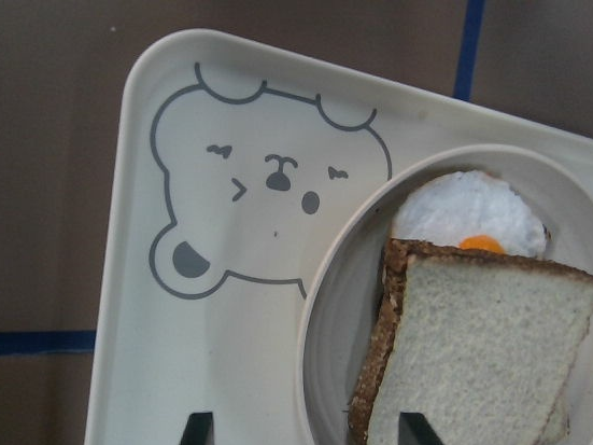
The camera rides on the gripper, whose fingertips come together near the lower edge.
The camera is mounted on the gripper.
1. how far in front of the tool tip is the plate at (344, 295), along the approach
8.9 cm
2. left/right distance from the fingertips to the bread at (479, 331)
8.3 cm to the right
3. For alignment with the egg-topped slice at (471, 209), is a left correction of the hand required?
No
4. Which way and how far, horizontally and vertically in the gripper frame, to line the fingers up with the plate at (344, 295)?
2.6 cm to the right, 3.0 cm up
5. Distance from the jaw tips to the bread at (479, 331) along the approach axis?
6.6 cm
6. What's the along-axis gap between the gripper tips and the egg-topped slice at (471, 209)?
9.1 cm
